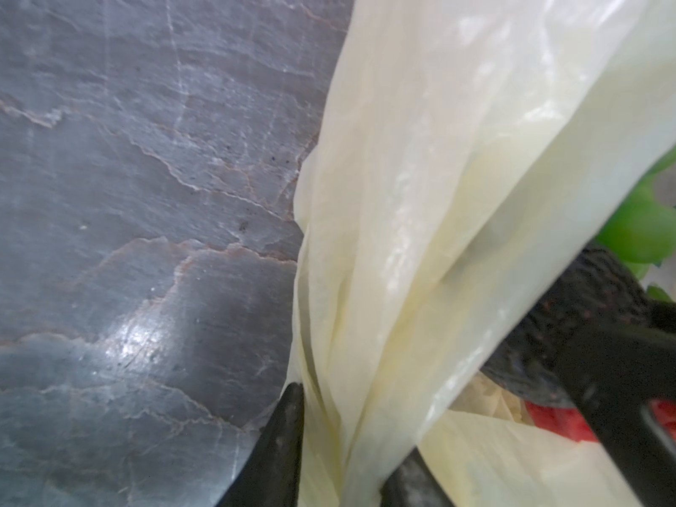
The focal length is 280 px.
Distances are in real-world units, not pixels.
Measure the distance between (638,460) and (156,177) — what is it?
13.8 cm

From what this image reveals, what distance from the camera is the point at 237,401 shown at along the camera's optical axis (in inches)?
3.90

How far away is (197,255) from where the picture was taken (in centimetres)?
9.1

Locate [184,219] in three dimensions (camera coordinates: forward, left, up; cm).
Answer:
(8.9, 4.9, 1.0)

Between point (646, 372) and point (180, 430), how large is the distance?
0.126 meters

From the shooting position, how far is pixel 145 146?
0.085 m

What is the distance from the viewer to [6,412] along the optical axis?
0.263ft

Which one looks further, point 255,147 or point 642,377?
point 255,147

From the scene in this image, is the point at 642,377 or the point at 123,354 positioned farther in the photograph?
the point at 123,354

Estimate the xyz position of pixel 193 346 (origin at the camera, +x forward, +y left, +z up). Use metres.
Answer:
(0.093, 0.047, -0.028)

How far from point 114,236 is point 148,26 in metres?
0.060

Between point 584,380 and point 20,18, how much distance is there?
6.86 inches

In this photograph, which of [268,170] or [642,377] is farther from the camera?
[268,170]

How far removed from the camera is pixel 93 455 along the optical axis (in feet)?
0.287

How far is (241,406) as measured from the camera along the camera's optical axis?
99 millimetres

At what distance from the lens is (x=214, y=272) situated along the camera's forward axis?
0.093 m

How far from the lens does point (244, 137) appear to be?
0.093 m

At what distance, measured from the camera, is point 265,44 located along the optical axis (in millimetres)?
92

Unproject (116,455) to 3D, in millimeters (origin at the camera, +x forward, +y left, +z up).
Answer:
(89, 69, -59)

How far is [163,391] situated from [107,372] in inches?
0.67
